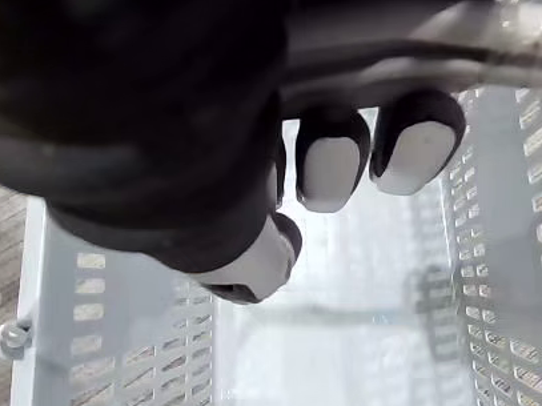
i need the depth for the surface at (305,382)
I need it in m. Use a full sentence. The range from the camera to the surface at (305,382) is 0.335m.
Report the depth value at the surface at (120,328). I need it in m. Use a full sentence. The scene depth at the surface at (120,328) is 0.237m.
Is the surface at (340,115) farther from the camera than the surface at (117,342), or is it the other way around? Use a full sentence. Between the surface at (340,115) and the surface at (117,342), the greater distance from the camera belongs to the surface at (117,342).
How far away from the viewer does the surface at (346,377) sit? I need it in m. Use a full sentence. The surface at (346,377) lies at roughly 0.334m from the camera.
From where this photo was taken, how far away is the surface at (505,7)? I need it in m. Use a full sentence. From the look of it, the surface at (505,7) is 0.069m from the camera.
